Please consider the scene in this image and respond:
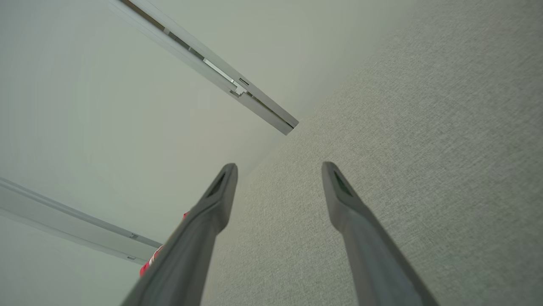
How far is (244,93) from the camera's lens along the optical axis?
724mm

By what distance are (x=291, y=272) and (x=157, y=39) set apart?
71.4 centimetres

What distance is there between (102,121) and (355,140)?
0.892 m

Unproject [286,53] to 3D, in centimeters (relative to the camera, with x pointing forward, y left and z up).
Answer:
(65.6, -4.4, 30.8)

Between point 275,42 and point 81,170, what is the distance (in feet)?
3.131

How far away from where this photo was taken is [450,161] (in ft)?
0.558

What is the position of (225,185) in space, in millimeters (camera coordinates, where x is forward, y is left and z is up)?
(94, 21, -15)

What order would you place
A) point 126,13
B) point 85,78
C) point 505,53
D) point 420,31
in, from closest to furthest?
point 505,53
point 420,31
point 126,13
point 85,78

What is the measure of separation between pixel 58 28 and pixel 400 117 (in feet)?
3.055

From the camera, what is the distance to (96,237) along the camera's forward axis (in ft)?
3.343

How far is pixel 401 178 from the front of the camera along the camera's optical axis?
0.195m

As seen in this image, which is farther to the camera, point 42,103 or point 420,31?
point 42,103

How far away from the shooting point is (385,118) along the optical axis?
0.250 meters

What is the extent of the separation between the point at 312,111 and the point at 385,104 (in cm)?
20.0

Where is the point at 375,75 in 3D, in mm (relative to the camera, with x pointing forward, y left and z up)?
(316, -155, 116)

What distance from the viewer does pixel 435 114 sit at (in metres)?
0.202

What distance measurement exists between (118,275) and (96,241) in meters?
0.226

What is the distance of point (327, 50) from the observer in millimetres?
653

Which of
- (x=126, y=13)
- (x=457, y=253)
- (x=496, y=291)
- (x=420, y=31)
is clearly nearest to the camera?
(x=496, y=291)

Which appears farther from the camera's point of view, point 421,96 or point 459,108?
point 421,96

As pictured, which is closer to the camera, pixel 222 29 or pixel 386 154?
pixel 386 154

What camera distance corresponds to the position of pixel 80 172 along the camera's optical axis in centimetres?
87.6

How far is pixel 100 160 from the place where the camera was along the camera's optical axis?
85.0 cm
